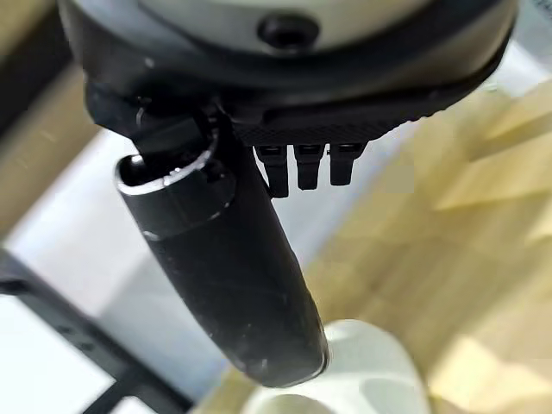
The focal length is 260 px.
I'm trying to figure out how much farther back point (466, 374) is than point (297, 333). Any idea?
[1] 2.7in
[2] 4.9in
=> [1] 2.7in
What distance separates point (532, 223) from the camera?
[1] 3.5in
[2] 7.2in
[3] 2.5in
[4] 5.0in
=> [2] 7.2in
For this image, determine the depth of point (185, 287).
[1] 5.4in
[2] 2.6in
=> [2] 2.6in
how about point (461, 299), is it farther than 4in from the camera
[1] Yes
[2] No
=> [1] Yes
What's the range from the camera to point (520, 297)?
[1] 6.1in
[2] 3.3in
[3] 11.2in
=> [1] 6.1in
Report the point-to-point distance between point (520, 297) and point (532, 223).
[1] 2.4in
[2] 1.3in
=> [1] 2.4in
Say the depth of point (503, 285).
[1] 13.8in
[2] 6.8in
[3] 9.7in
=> [2] 6.8in
